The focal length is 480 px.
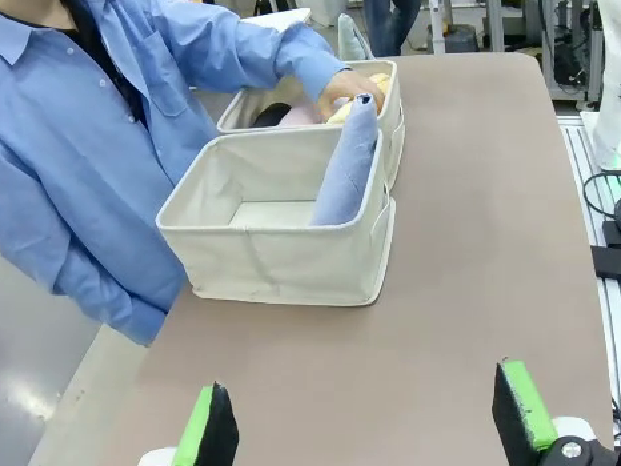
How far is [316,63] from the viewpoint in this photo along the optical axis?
75.3 cm

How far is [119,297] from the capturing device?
70.4cm

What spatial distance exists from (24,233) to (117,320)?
211 millimetres

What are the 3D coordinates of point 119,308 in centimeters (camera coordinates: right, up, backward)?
(-29.8, -11.6, -70.5)

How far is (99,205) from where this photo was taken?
64.3cm

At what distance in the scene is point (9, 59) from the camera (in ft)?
1.72

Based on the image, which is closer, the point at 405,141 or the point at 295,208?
the point at 295,208

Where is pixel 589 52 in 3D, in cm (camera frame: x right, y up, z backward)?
(152.9, 100.4, -221.7)

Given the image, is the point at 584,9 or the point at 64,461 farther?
the point at 584,9

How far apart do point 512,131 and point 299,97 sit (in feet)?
1.35

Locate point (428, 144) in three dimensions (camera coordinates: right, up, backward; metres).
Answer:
(0.215, 0.162, -0.853)

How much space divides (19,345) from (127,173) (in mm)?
1915

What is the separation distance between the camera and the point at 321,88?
2.497 ft

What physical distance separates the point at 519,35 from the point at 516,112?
235.0cm

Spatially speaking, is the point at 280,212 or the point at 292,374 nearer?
the point at 292,374

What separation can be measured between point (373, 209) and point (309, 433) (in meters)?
0.28

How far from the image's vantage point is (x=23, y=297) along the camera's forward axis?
2303 mm

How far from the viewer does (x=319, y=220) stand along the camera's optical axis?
2.085 ft

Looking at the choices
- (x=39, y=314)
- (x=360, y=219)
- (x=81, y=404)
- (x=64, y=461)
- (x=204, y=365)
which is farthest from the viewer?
(x=39, y=314)

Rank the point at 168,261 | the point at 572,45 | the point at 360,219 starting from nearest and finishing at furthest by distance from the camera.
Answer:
the point at 360,219, the point at 168,261, the point at 572,45

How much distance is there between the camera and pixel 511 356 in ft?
1.71

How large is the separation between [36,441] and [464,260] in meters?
1.82

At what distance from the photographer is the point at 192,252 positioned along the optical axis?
62.6 cm
